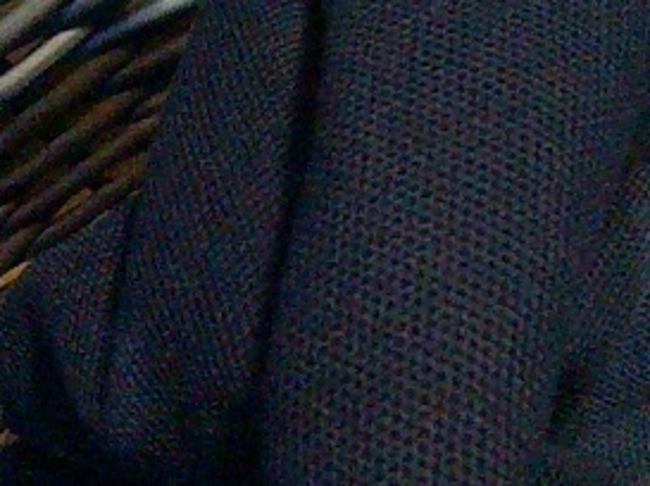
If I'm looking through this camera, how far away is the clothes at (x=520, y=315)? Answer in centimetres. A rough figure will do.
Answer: Close to 7 centimetres.
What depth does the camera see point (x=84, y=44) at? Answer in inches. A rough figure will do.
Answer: Point (x=84, y=44) sits about 5 inches away.
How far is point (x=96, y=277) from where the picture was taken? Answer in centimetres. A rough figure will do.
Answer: Estimated at 9 centimetres.
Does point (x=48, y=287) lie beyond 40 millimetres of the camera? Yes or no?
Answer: yes
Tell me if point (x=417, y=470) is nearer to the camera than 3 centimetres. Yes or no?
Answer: no
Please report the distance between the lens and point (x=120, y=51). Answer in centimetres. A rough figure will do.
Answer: I'd say 14 centimetres.
